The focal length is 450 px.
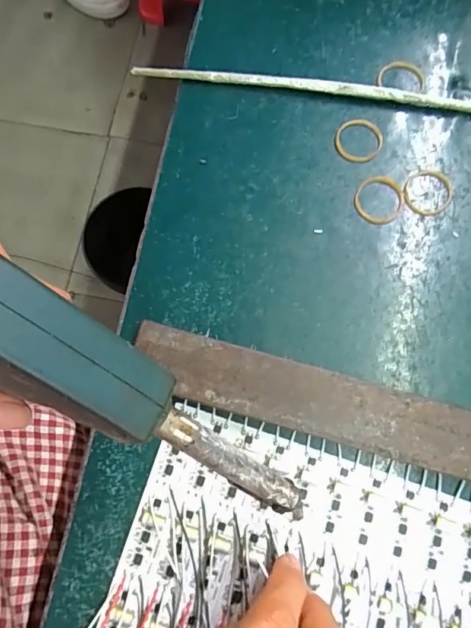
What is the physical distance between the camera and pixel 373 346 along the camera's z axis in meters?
0.256

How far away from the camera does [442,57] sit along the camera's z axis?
294mm

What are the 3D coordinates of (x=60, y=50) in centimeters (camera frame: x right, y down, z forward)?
(-43.8, -65.7, 113.0)

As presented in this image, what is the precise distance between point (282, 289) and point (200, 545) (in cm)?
14.5

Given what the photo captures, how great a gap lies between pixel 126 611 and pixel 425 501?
0.163 m

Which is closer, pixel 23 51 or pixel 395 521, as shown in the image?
pixel 395 521

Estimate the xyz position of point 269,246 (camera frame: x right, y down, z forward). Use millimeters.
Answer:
(20, -40, 270)

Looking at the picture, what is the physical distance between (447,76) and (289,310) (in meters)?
0.185

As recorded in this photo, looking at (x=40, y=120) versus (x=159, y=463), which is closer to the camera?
(x=159, y=463)

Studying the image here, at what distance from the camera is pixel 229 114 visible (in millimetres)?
290

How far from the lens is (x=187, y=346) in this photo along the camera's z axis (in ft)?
0.802

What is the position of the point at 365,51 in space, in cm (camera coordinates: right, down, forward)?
(8.5, -17.2, 29.7)

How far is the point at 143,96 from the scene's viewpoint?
1.079m

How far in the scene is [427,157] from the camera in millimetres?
276

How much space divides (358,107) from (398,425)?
0.641ft

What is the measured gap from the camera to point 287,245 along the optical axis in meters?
0.271

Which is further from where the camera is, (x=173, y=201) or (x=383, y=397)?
(x=173, y=201)

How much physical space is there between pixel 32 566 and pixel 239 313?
232 millimetres

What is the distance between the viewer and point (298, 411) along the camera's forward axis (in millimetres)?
234

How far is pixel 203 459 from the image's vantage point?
0.586 ft

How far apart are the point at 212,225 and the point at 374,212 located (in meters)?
0.098
